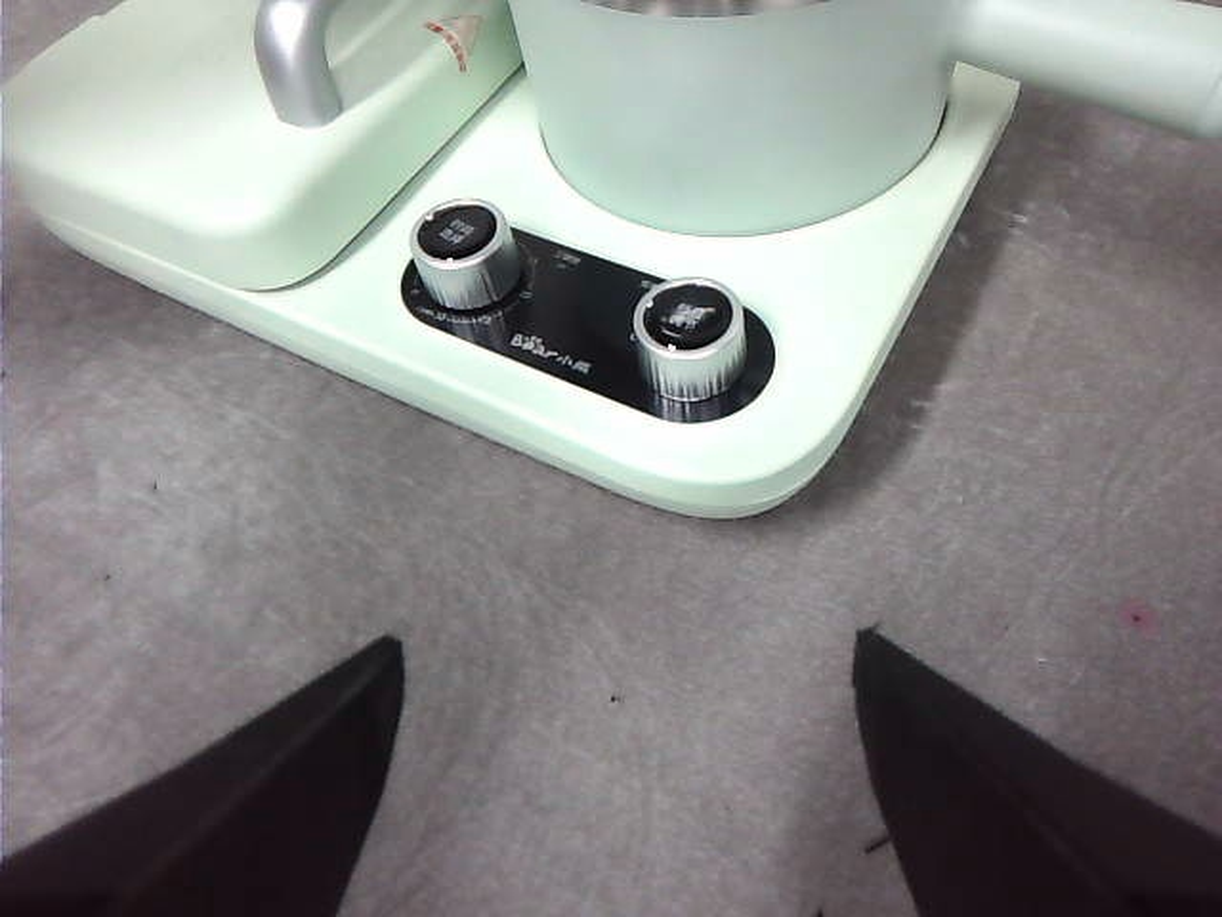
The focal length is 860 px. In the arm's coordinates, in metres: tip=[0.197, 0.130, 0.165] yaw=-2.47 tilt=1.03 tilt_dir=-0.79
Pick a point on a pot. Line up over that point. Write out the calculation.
Pot: pixel (697, 115)
Where the gripper would land: (717, 881)
Gap right in the image ~ 0.014 m (measured parallel to the ground, though from here the point appears left of the landing spot)
Gap up in the image ~ 0.187 m
Image right, in the arm's axes = (cos(yaw), sin(yaw)) = (cos(-2.47), sin(-2.47)) = (-0.783, -0.622)
Image up, in the arm's axes = (-sin(yaw), cos(yaw)) = (0.622, -0.783)
Move = gap right * image right + gap up * image up = 0.014 * (-0.783, -0.622) + 0.187 * (0.622, -0.783) = (0.105, -0.155) m
Target = tip + move = (0.197, 0.130) + (0.105, -0.155) = (0.302, -0.025) m
Length of the move = sqrt(0.105**2 + (-0.155)**2) = 0.187 m
Already lined up (within 0.02 m)? 0.187 >= 0.02, so no
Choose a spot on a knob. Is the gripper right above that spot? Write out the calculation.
Knob: pixel (464, 249)
Where the gripper would land: (717, 881)
Gap right in the image ~ -0.065 m
Gap up in the image ~ 0.173 m
Image right, in the arm's axes = (cos(yaw), sin(yaw)) = (cos(-2.47), sin(-2.47)) = (-0.783, -0.622)
Image up, in the arm's axes = (-sin(yaw), cos(yaw)) = (0.622, -0.783)
Move = gap right * image right + gap up * image up = -0.065 * (-0.783, -0.622) + 0.173 * (0.622, -0.783) = (0.159, -0.095) m
Target = tip + move = (0.197, 0.130) + (0.159, -0.095) = (0.356, 0.035) m
Length of the move = sqrt(0.159**2 + (-0.095)**2) = 0.185 m
Lined up (within 0.02 m)? 0.185 >= 0.02, so no
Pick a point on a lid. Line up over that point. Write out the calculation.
Lid: pixel (146, 134)
Where the gripper would land: (717, 881)
Gap right in the image ~ -0.183 m
Gap up in the image ~ 0.227 m
Image right, in the arm's axes = (cos(yaw), sin(yaw)) = (cos(-2.47), sin(-2.47)) = (-0.783, -0.622)
Image up, in the arm's axes = (-sin(yaw), cos(yaw)) = (0.622, -0.783)
Move = gap right * image right + gap up * image up = -0.183 * (-0.783, -0.622) + 0.227 * (0.622, -0.783) = (0.284, -0.064) m
Target = tip + move = (0.197, 0.130) + (0.284, -0.064) = (0.481, 0.066) m
Length of the move = sqrt(0.284**2 + (-0.064)**2) = 0.291 m
Already lined up (within 0.02 m)? 0.291 >= 0.02, so no
